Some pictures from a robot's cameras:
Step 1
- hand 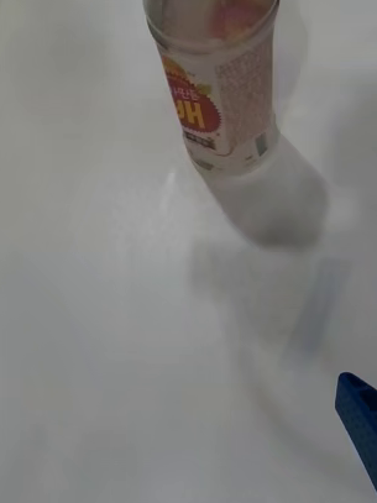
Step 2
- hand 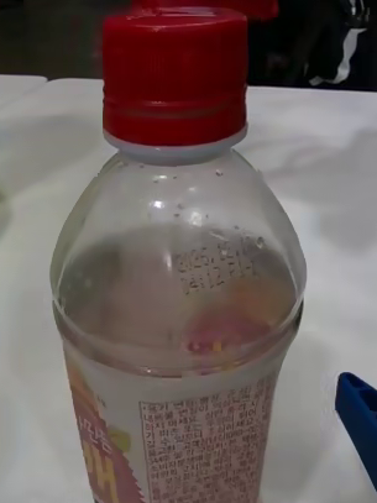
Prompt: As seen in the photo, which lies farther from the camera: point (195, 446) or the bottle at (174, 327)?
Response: point (195, 446)

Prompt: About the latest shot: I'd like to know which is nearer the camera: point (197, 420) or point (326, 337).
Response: point (197, 420)

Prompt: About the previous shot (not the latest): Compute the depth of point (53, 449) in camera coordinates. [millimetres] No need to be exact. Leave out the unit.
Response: 328

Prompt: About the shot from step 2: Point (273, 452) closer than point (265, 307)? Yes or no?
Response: no

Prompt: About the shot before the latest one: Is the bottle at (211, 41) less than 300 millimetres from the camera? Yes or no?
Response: yes

